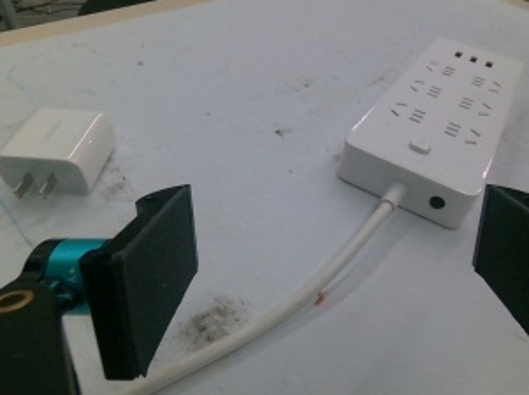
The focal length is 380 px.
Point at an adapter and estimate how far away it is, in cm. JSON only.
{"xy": [55, 155], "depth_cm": 20.5}
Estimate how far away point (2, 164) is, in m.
0.206
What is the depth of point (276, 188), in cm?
24.4
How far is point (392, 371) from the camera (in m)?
0.170
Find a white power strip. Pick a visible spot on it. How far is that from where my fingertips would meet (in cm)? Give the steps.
Where the fingertips would meet: at (335, 228), depth ≈ 11.4 cm
White power strip: at (422, 141), depth ≈ 23.9 cm
Forward = object depth - fingertip depth = 23.9 - 11.4 = 12.5 cm
Right of the fingertips ≈ 6.6 cm
Down from the fingertips ≈ -4.7 cm
Total distance = √(forward² + right² + down²) = √(12.5² + 6.6² + (-4.7)²) = 14.9 cm
